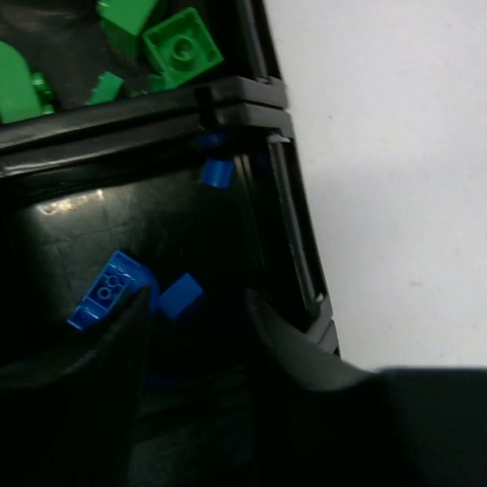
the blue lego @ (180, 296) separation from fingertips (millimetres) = 87
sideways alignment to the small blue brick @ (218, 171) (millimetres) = right by 9
